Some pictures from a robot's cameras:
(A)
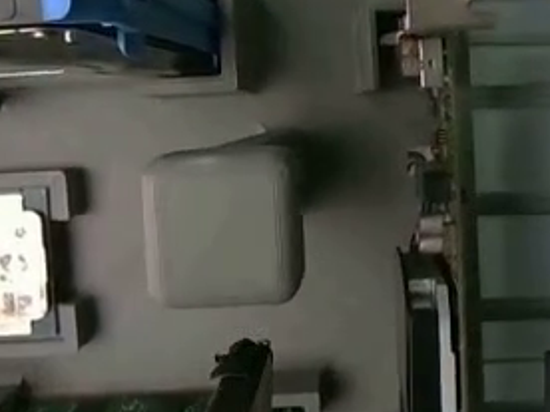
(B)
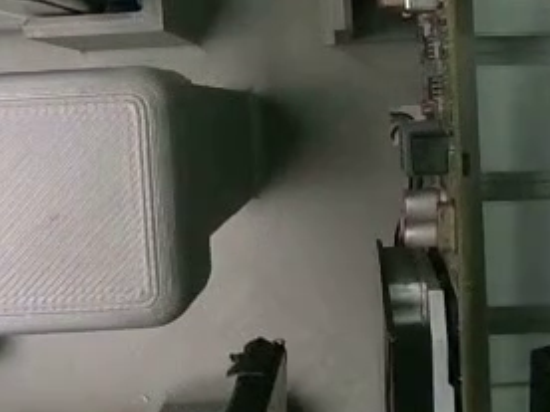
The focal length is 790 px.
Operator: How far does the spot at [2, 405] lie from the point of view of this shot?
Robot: approximately 247mm
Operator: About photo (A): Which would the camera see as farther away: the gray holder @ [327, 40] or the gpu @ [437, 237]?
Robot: the gray holder
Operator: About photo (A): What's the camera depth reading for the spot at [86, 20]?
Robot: approximately 134mm
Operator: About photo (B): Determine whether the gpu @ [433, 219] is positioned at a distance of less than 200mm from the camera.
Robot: yes
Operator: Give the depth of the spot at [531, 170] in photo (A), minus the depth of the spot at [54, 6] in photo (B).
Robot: 111mm
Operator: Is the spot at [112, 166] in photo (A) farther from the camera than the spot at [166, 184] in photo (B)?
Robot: yes
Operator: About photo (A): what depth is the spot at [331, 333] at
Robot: approximately 298mm
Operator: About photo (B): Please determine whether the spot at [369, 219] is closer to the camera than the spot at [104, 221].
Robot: no
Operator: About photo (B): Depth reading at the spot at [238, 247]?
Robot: approximately 234mm
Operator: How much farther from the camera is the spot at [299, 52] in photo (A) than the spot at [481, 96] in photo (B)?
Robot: 60mm
